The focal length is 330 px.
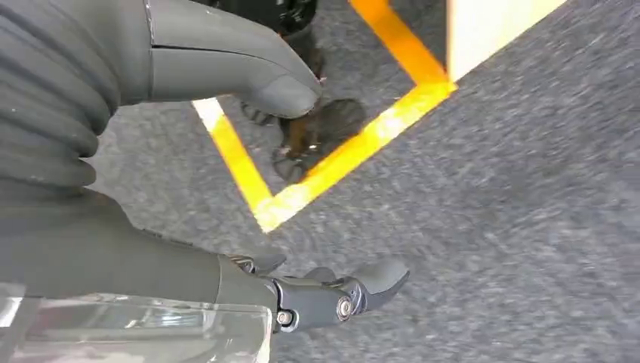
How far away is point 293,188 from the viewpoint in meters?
0.786

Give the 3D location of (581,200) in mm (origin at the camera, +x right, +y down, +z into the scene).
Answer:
(485, 31, 600)

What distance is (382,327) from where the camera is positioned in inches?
26.43

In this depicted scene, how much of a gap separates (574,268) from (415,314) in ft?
0.986

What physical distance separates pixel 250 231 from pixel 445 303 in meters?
0.467

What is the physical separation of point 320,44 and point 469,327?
0.715m

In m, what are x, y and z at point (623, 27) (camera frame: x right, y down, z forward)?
(0.580, -0.299, 0.621)

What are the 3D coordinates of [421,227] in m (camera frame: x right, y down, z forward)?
(0.210, 0.090, 0.679)

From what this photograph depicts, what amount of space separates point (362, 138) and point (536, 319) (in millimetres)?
488

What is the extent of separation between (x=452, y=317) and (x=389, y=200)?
10.23 inches

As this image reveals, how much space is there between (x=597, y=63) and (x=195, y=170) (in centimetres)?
93.5

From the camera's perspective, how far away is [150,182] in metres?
0.930

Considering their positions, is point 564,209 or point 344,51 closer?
point 564,209

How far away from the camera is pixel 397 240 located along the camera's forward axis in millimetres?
690

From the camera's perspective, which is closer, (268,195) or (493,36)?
(493,36)

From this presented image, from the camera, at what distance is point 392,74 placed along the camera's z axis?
2.454ft

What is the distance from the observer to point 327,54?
806mm

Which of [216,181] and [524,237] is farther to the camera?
[216,181]

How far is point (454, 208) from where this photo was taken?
2.178 ft

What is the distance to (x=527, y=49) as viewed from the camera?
0.665 meters

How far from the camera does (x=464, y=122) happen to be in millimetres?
683
